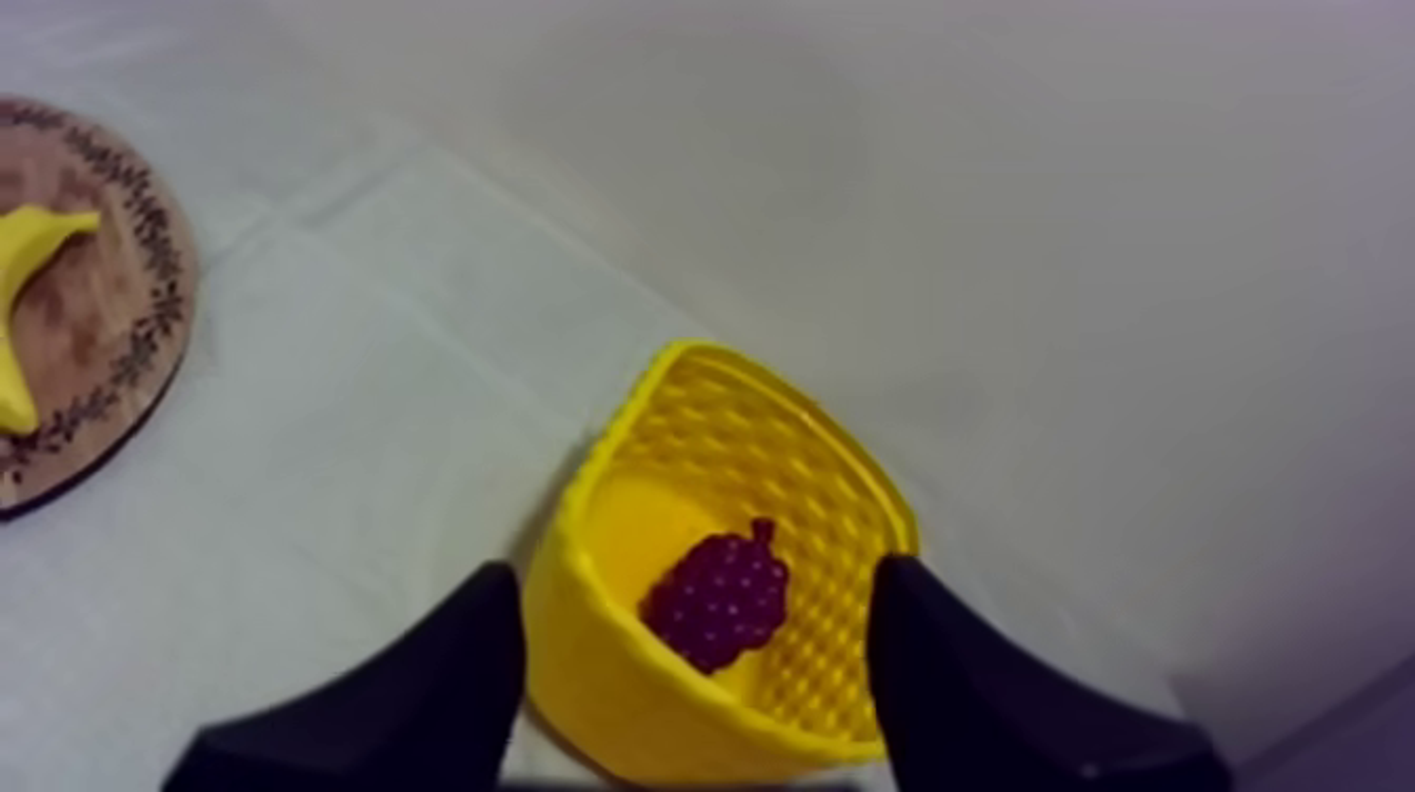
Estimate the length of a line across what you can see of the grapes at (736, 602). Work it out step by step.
True span ≈ 6.0 cm
Endpoints: (689, 553), (769, 637)
Span in pixels = √((769 − 689)² + (637 − 553)²) = 116 px
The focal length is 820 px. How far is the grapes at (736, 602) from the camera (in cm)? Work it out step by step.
Depth = focal length × true span ÷ span in pixels = 820 × 6.0 ÷ 116 = 42.4 cm
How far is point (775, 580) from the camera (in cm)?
42.9
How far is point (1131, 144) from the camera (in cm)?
53.0
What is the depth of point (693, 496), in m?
0.49
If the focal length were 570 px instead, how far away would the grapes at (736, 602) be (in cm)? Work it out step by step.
Depth = focal length × true span ÷ span in pixels = 570 × 6.0 ÷ 116 = 29.5 cm
